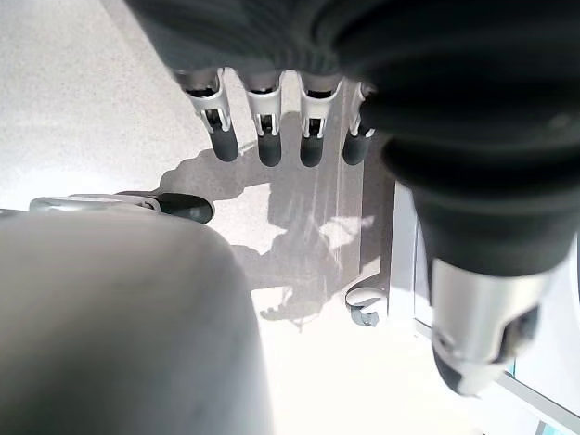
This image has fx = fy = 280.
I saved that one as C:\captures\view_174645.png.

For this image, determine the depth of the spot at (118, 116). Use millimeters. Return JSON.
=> {"value_mm": 618}
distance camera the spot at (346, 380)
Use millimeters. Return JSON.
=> {"value_mm": 837}
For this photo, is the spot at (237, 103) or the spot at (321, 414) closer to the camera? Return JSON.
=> {"value": "spot at (237, 103)"}
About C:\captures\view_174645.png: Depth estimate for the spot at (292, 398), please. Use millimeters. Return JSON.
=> {"value_mm": 786}
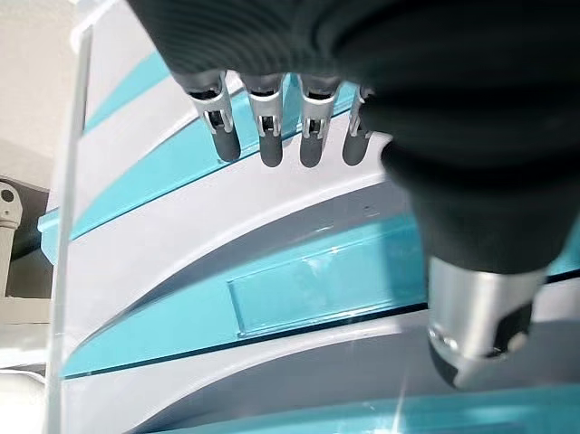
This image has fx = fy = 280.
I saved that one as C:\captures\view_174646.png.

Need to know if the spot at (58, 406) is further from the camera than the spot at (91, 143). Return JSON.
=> {"value": false}
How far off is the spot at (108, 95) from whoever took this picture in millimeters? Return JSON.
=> {"value_mm": 281}
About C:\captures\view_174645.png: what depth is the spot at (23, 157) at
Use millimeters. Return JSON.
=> {"value_mm": 562}
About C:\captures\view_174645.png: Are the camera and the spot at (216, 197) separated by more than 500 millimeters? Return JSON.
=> {"value": true}
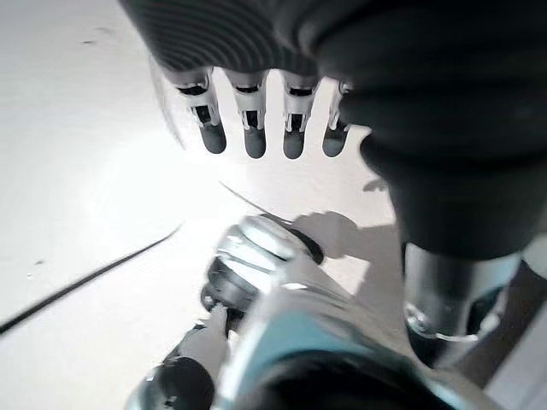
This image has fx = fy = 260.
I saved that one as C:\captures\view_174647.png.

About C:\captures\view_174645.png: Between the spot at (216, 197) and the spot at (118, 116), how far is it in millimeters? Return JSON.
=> {"value_mm": 255}
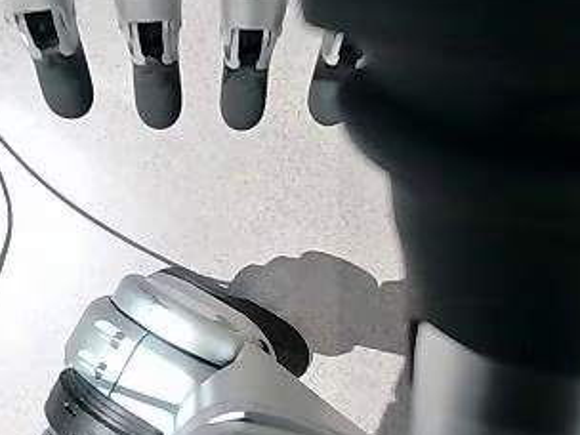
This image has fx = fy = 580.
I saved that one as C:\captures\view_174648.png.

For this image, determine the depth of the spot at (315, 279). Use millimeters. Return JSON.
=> {"value_mm": 686}
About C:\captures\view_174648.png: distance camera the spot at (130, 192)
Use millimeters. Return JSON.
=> {"value_mm": 642}
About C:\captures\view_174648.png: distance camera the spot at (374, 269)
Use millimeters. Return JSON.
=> {"value_mm": 694}
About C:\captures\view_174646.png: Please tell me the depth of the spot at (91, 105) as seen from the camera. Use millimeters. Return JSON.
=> {"value_mm": 296}
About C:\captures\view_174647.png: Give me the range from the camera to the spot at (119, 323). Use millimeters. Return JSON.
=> {"value_mm": 694}
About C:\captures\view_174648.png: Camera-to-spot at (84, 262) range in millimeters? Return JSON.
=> {"value_mm": 622}
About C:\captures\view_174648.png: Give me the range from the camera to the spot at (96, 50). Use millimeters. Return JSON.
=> {"value_mm": 644}
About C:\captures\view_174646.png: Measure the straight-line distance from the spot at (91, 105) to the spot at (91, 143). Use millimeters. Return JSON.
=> {"value_mm": 59}
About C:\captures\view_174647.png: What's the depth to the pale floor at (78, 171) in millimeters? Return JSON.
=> {"value_mm": 668}
